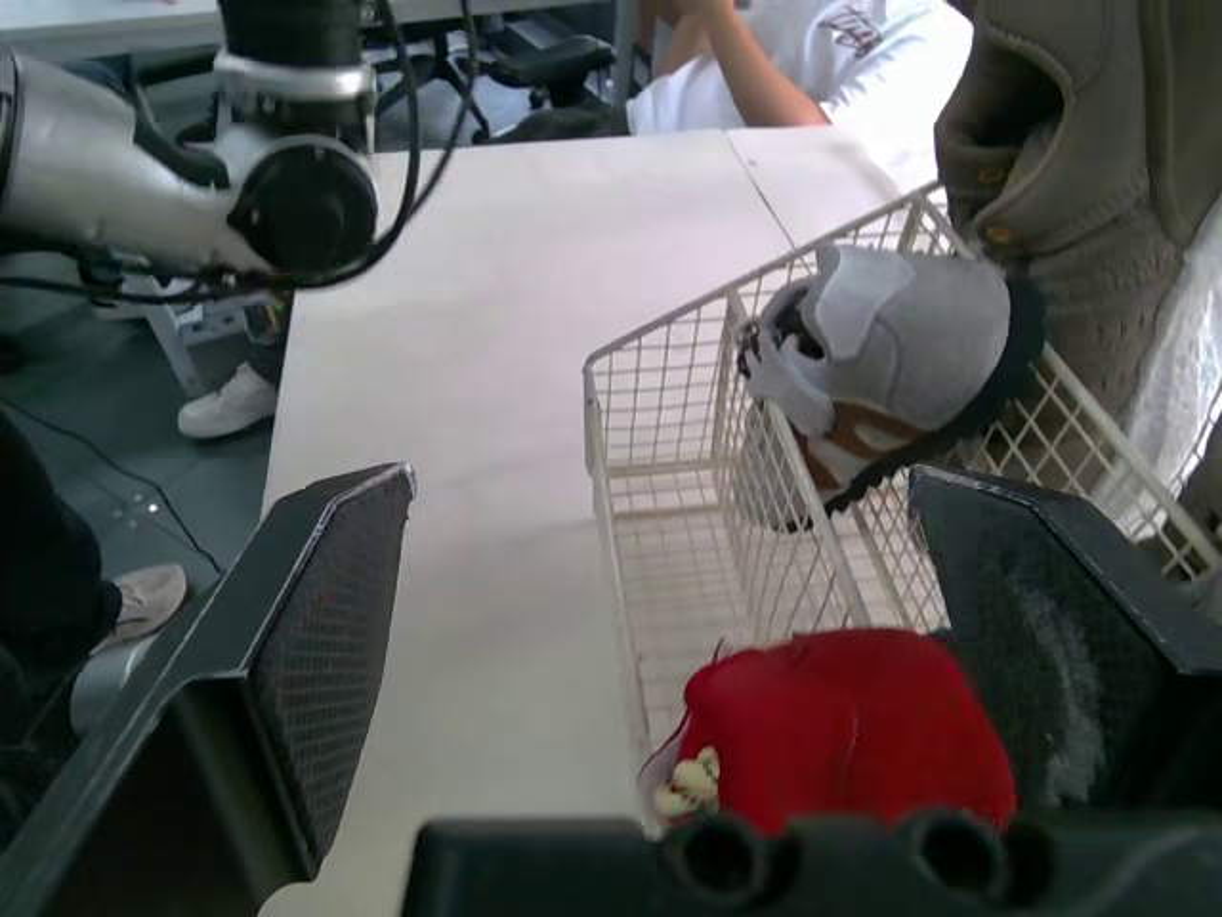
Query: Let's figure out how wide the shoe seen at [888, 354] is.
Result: Around 76 millimetres across.
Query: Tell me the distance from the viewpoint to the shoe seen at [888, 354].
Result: Roughly 211 millimetres from the viewpoint.
